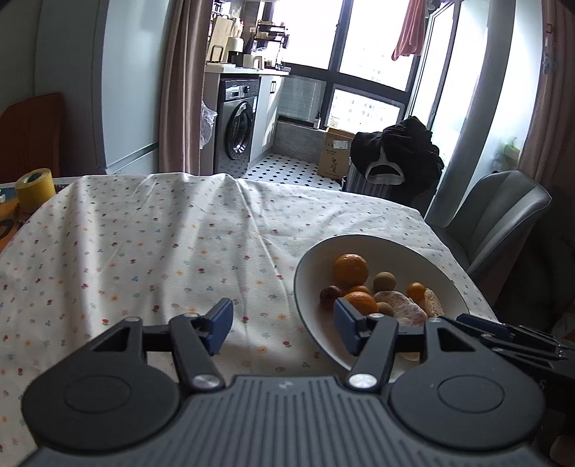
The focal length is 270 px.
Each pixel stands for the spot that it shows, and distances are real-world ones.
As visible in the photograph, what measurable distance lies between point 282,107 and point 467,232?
226.4 cm

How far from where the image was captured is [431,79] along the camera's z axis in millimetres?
1620

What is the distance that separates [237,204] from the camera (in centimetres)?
40.7

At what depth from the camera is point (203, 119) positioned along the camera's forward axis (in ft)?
4.272

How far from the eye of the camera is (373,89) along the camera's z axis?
224.4 cm

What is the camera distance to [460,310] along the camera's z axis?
25.2cm

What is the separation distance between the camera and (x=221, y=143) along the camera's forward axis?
1583 mm

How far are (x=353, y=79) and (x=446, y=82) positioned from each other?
3.677ft

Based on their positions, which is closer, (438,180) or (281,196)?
(281,196)

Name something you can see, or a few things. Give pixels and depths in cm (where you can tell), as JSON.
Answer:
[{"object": "white bowl", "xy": [316, 259], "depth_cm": 28.6}, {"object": "grey chair", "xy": [492, 216], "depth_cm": 85.1}, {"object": "clothes-draped rack", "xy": [395, 158], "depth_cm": 107.2}, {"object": "yellow tape roll", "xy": [34, 189]}]

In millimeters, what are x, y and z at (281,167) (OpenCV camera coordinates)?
(-25, -683, 2462)

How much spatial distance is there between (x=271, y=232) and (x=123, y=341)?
291mm

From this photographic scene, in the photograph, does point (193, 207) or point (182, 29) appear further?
point (182, 29)

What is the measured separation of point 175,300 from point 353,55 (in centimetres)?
274.7

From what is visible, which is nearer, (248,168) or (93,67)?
(93,67)

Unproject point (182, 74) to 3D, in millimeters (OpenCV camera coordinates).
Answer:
(-429, -692, 907)

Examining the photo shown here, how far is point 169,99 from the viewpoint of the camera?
3.122 feet

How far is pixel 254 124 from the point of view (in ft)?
6.699
